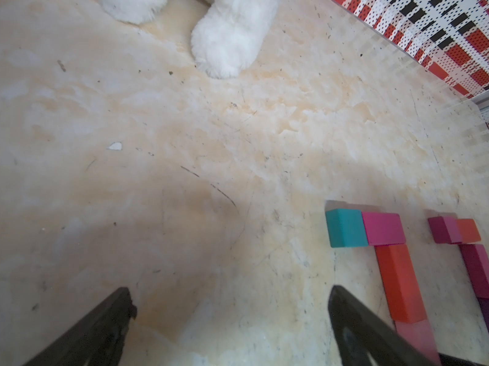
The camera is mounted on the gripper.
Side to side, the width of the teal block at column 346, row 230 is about three centimetres.
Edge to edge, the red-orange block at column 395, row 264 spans three centimetres.
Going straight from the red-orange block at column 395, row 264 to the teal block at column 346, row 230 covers six centimetres.
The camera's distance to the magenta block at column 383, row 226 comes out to nineteen centimetres.
